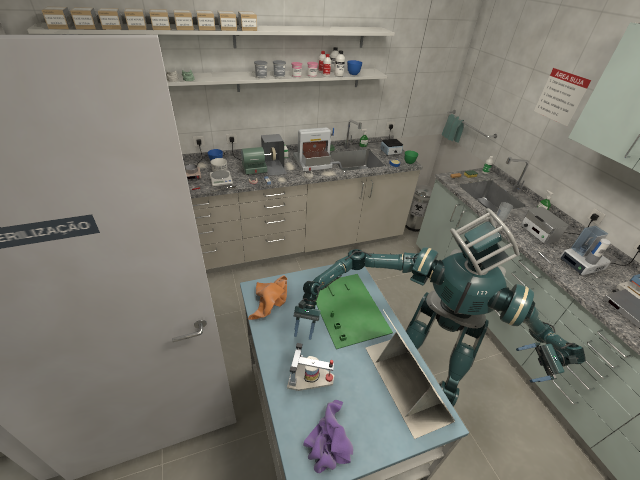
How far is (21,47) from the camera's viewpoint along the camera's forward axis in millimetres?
753

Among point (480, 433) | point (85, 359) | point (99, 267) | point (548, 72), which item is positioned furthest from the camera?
point (548, 72)

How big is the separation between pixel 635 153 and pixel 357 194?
1789 mm

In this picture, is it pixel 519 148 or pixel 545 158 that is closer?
pixel 545 158

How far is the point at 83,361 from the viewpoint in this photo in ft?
4.522

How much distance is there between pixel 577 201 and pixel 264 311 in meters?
2.262

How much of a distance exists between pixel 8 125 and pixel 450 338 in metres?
2.801

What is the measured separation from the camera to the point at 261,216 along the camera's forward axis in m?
2.839

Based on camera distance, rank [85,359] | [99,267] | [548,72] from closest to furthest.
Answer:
[99,267], [85,359], [548,72]

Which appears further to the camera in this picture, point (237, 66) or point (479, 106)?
point (479, 106)

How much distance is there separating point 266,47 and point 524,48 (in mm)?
1918

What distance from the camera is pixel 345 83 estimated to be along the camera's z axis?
2.937m

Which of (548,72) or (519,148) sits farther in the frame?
(519,148)

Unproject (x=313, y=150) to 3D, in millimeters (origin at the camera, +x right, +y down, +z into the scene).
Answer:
(-53, -733, 2868)

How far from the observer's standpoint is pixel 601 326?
1.882 meters

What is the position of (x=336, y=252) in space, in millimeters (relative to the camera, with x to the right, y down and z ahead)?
(162, 123, 3443)

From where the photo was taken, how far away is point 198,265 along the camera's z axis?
1.293 m

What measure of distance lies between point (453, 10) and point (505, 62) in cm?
60.6

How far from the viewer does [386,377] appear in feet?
4.997

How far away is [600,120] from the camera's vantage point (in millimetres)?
1919

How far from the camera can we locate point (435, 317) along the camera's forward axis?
6.483 feet

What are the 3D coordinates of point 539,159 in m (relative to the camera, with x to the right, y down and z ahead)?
(1.658, -0.608, 2.643)

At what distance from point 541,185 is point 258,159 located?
2.172 m
